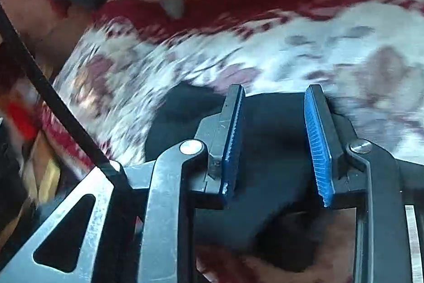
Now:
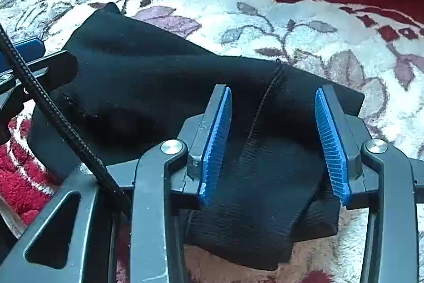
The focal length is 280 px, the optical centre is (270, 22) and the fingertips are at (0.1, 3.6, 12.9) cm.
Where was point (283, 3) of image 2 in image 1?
[330, 21]
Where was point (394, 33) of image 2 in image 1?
out of view
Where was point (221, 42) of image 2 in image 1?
[276, 80]
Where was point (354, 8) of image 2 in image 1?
out of view
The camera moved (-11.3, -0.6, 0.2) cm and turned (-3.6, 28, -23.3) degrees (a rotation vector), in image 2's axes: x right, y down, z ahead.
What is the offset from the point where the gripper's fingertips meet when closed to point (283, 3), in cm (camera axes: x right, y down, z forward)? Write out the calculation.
In image 1: (330, 21)
Lens distortion: small
Corrected for the turn = (330, 21) rotated by (3.6, -28, 23.3) degrees = (193, -1)
Disparity in x = 193 - 283 = -90 px
Pixels from centre = 193 - 270 = -77 px
Depth = (focal length × move right - pixels from centre × move ahead) / disparity = (280 × (-11.3) - (-77) × 0.2) / (-90) = (-3164 - (-15.4)) / (-90) = -3148.6 / (-90) = 35.0 cm
Right of the camera = (x - centre x) × depth / focal length = (283 - 270) × 35.0 / 280 = 1.6 cm
Down from the camera = (y - centre y) × depth / focal length = (3 - 22) × 35.0 / 280 = -2.4 cm
Offset = (right, down, depth) - fingertips = (1.6, -2.4, 35.0) - (0.1, 3.6, 12.9) = (1.5, -6.0, 22.1) cm
Would closing now pinch that exact spot? no
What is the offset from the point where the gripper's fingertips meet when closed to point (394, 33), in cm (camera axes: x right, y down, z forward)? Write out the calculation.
In image 1: out of view, so can't triangulate
Depth by eye ≈ 31.2 cm
Right of the camera ≈ 14.8 cm
Down from the camera ≈ 1.4 cm
Offset = (right, down, depth) - fingertips = (14.8, 1.4, 31.2) - (0.1, 3.6, 12.9) = (14.7, -2.2, 18.3) cm
Would closing now pinch that exact spot? no
